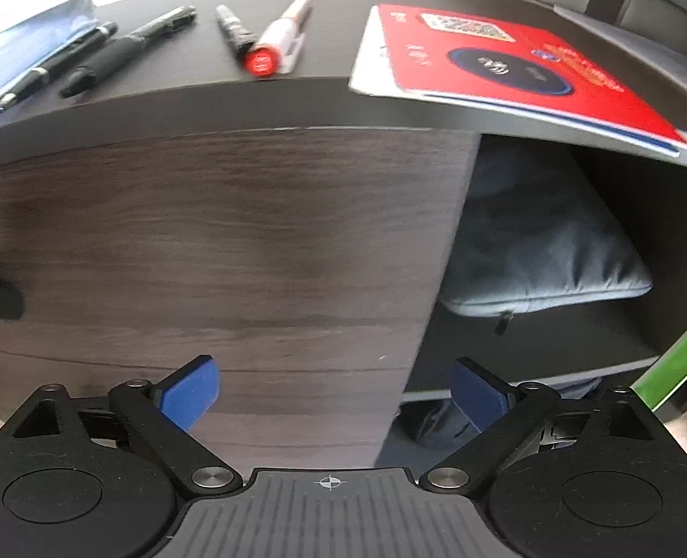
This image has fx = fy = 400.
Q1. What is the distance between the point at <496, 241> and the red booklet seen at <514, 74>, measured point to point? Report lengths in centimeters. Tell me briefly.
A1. That's roughly 26.2cm.

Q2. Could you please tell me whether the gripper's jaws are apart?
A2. Yes, the two jaws are apart with a gap between them.

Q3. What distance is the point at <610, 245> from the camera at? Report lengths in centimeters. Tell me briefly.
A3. The depth is 36.3cm.

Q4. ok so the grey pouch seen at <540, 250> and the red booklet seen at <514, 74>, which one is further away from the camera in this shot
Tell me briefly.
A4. Probably the grey pouch.

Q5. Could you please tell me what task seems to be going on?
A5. The gripper is open in front of a desk or cabinet, perhaps about to reach for something, but the exact task isn't clear.

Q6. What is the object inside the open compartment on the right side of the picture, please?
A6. It looks like a dark grey, soft zipped pouch or cushion.

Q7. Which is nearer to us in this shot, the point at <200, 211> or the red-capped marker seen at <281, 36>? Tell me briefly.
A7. The red-capped marker seen at <281, 36> is closer to the camera.

